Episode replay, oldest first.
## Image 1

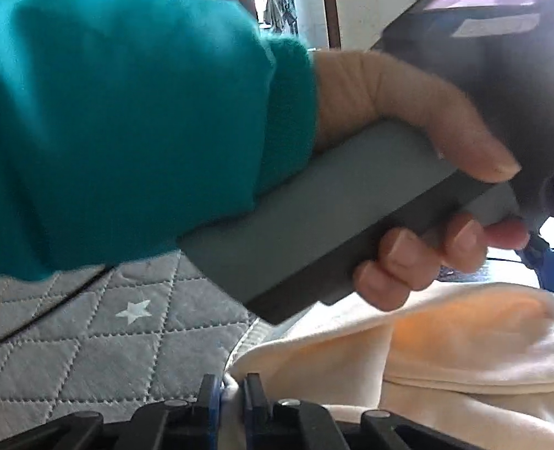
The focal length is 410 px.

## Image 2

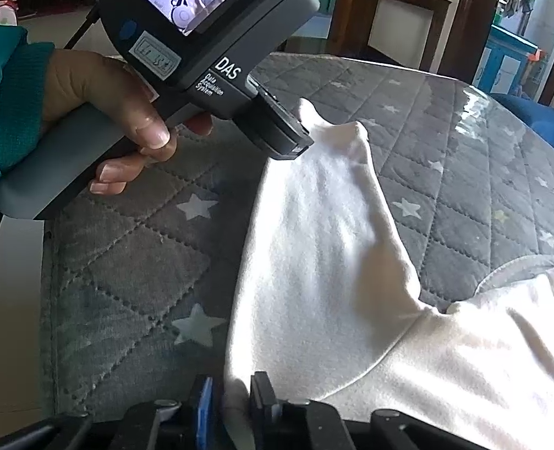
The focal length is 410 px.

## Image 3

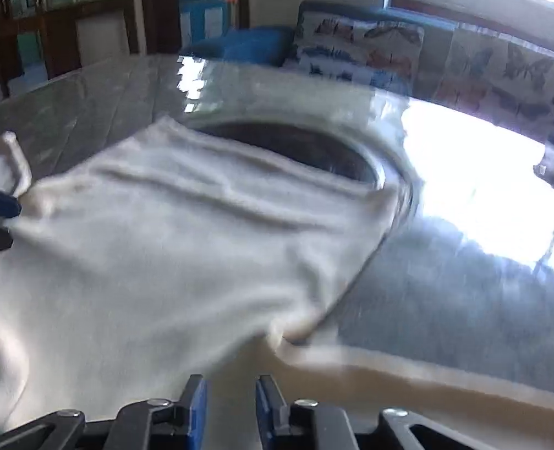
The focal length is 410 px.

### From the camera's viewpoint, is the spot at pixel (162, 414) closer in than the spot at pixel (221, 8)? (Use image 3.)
Yes.

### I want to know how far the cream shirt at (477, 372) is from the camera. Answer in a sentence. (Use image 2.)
It's 16.9 centimetres away.

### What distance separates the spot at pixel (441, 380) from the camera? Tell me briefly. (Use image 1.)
Somewhere near 17.8 centimetres.

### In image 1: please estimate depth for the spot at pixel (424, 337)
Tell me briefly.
20.2 centimetres.

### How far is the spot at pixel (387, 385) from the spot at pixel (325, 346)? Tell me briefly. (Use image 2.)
3.2 centimetres

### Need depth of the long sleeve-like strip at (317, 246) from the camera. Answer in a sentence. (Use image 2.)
It's 23.0 centimetres away.

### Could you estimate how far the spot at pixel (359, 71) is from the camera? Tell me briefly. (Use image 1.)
Somewhere near 12.4 centimetres.

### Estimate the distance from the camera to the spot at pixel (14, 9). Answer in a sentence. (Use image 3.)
That's 353.9 centimetres.

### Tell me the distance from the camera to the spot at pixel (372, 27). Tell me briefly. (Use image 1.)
191.5 centimetres from the camera.

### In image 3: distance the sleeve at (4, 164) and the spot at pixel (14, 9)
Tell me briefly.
478.5 centimetres or so.

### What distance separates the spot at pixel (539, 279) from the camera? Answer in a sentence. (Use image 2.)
I'd say 26.1 centimetres.

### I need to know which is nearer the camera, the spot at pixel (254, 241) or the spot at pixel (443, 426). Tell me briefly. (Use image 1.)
Should be the spot at pixel (254, 241).

